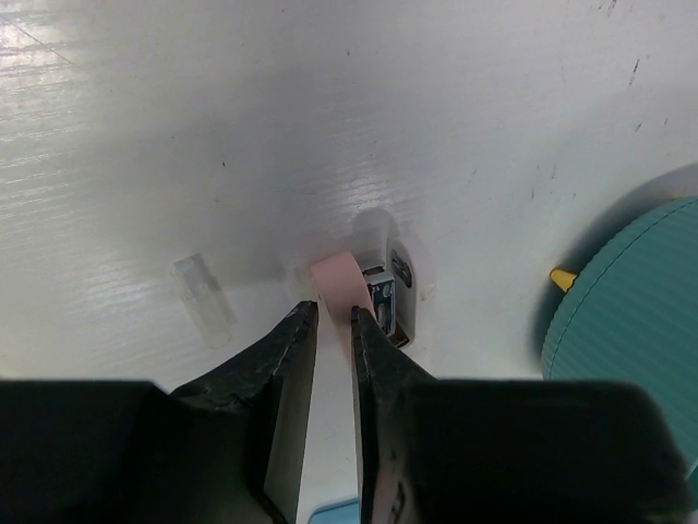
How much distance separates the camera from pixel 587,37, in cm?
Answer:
around 16.2 cm
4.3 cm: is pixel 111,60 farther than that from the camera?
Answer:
yes
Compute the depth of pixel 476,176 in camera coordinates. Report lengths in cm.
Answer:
around 17.2 cm
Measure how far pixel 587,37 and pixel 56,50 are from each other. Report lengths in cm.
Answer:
around 17.5 cm
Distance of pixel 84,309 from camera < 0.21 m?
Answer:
yes
